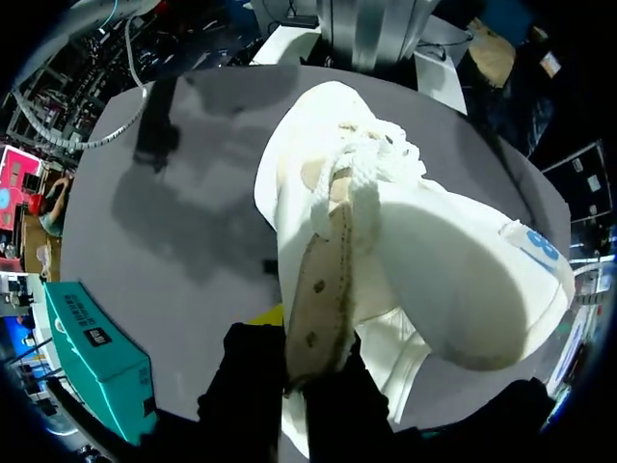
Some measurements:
the surface at (137, 205) camera distance: 29.1 cm
the surface at (385, 111) observed depth: 26.1 cm
the surface at (388, 65) depth beyond the surface at (143, 340): 20.2 cm
depth of the surface at (132, 179): 30.1 cm
